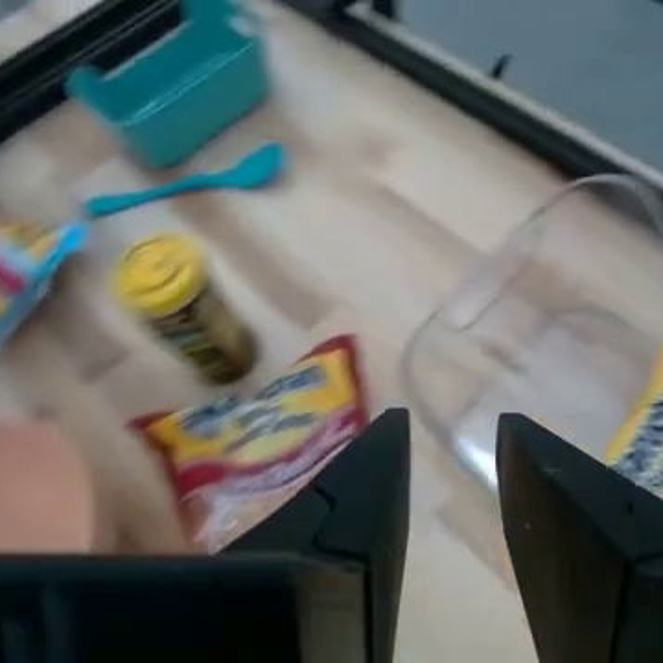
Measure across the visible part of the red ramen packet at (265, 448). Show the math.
Real span ≈ 11.8 cm
Edge pixels: (175, 486), (363, 407)
Apparent span = √((363 − 175)² + (486 − 407)²) = 204 px
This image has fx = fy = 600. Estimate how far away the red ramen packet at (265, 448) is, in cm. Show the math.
Distance from the camera = focal length × real span ÷ apparent span = 600 × 11.8 ÷ 204 = 34.7 cm
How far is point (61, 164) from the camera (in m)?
0.53
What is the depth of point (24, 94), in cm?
56.3
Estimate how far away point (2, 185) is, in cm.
52.6
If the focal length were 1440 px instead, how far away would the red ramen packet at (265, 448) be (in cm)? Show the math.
Distance from the camera = focal length × real span ÷ apparent span = 1440 × 11.8 ÷ 204 = 83.3 cm
